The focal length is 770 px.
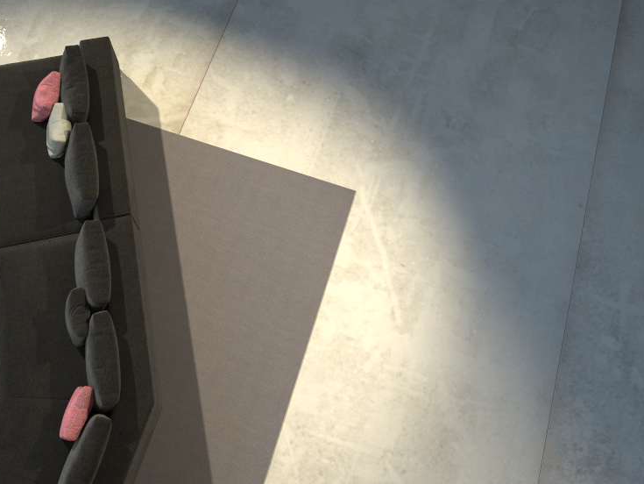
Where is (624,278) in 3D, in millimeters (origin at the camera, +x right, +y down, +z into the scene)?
(2468, 291, 6355)

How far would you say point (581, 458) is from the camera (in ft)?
19.6

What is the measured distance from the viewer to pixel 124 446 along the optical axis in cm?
527

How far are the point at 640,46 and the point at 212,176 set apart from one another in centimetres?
415

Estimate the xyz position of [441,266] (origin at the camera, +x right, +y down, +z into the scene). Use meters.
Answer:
(0.96, 0.19, 6.29)

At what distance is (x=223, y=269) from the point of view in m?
6.18

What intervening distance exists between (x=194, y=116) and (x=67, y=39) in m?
1.37

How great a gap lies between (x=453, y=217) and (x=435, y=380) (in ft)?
4.32

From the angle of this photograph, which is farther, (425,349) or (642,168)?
(642,168)

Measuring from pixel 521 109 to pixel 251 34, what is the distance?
8.28ft

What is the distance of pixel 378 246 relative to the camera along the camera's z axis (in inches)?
248

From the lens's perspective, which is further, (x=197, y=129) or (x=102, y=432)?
(x=197, y=129)

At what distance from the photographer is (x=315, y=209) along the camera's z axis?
20.9 ft

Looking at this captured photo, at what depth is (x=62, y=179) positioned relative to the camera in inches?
232

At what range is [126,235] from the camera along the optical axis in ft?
18.5

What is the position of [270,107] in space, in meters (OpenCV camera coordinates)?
(-0.45, -1.16, 6.59)

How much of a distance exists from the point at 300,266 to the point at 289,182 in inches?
27.8

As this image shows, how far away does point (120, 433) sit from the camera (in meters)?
5.29

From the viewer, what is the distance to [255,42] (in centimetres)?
676

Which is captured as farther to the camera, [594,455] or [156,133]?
[156,133]

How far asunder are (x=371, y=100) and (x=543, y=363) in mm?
2570

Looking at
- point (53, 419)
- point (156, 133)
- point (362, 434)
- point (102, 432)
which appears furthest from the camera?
point (156, 133)

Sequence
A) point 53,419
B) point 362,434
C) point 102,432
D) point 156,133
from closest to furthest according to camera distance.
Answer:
1. point 102,432
2. point 53,419
3. point 362,434
4. point 156,133
